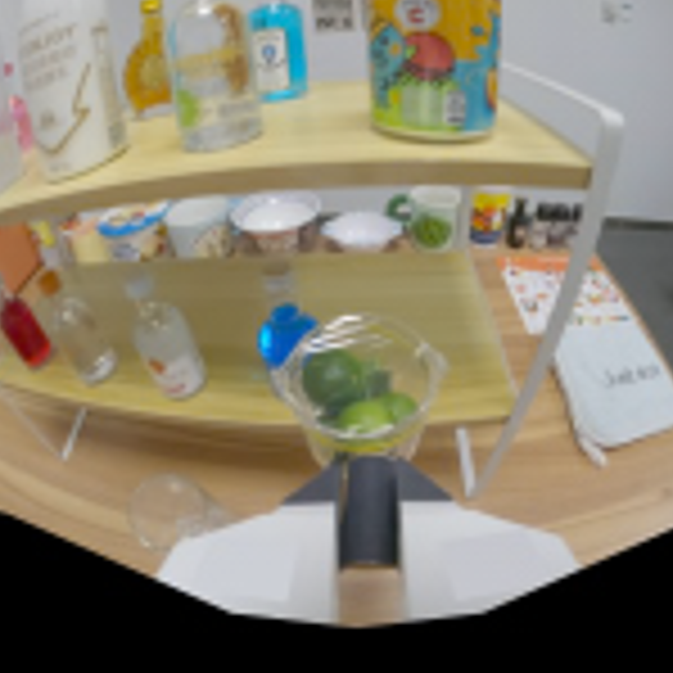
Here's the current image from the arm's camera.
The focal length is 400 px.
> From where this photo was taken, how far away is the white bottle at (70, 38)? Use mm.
about 105 millimetres
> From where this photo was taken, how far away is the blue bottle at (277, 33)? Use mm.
about 182 millimetres
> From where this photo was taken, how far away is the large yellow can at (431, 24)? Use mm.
about 101 millimetres
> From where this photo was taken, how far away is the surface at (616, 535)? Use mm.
about 285 millimetres
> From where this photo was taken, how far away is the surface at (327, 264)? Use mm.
about 375 millimetres
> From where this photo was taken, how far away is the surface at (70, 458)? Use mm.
about 396 millimetres
